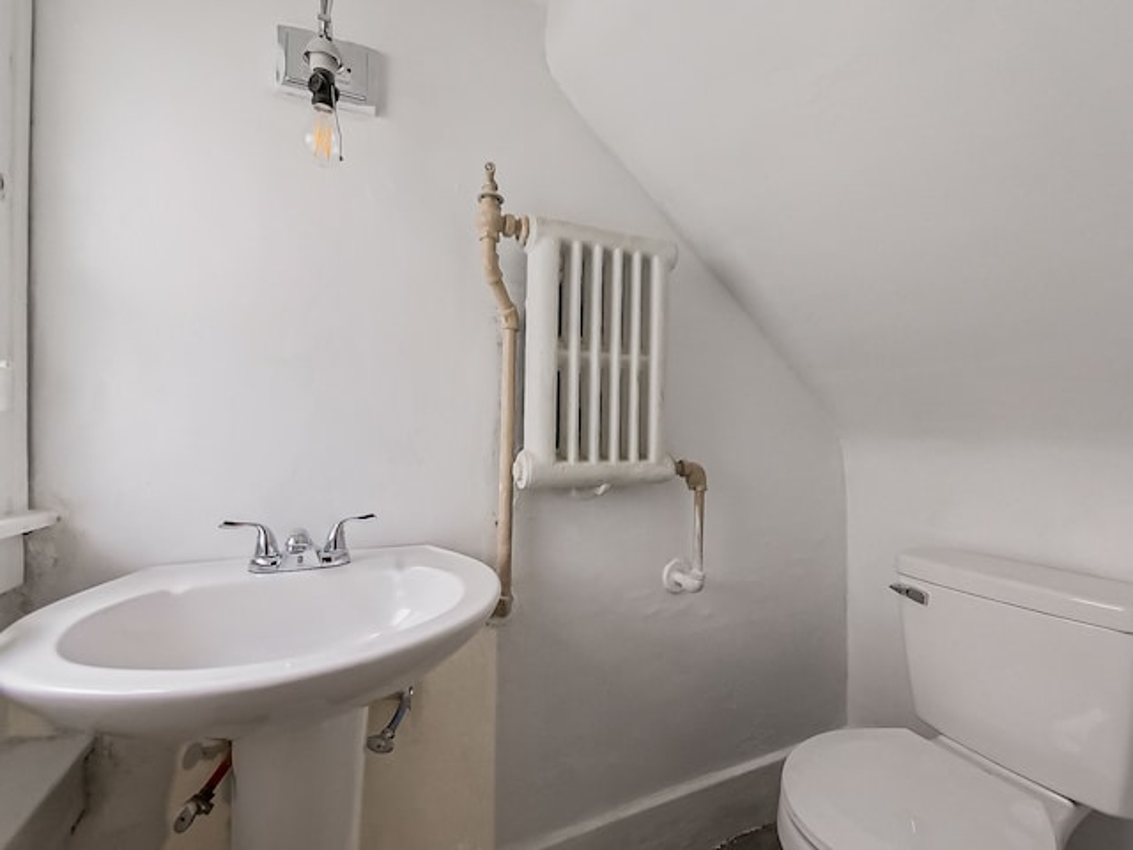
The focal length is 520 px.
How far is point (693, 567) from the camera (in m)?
1.212
